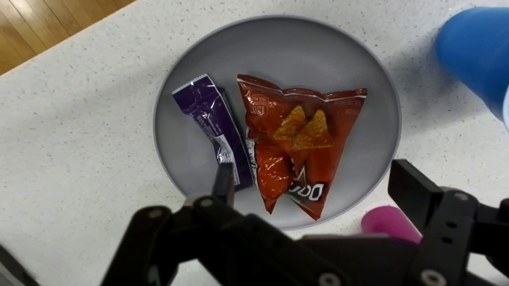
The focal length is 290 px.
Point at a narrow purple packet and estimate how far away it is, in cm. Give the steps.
Position in the image: (211, 111)
Endpoints: (188, 82), (252, 175)
Size in the image = √((252 − 188)² + (175 − 82)²) = 113 px
True size ≈ 12.2 cm
Distance from the camera = focal length × true size ÷ size in the image = 290 × 12.2 ÷ 113 = 31.3 cm
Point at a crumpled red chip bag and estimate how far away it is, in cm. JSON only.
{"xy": [318, 155], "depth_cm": 28.1}
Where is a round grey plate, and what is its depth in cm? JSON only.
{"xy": [294, 47], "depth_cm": 27.7}
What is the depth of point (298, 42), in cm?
27.4
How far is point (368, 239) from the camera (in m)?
0.093
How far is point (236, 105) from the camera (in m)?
0.310
